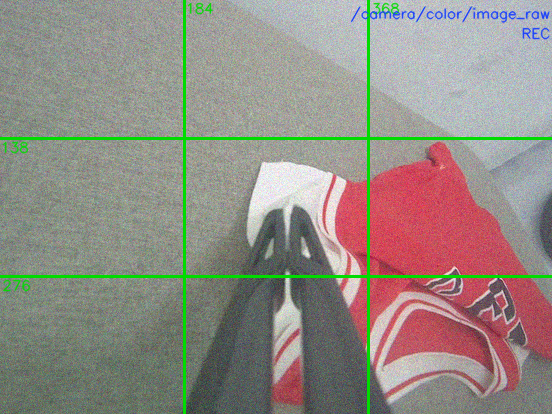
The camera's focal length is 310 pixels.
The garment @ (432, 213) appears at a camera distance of 12.0 inches.
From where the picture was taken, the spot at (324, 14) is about 21.2 inches away.
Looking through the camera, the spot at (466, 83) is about 28.5 inches away.
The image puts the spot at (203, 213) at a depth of 6.8 inches.
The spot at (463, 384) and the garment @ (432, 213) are 6.0 inches apart.
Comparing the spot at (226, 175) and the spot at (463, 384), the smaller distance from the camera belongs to the spot at (226, 175).
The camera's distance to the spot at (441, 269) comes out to 9.4 inches.
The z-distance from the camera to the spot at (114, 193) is 6.0 inches.
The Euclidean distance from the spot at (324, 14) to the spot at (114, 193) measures 21.4 inches.
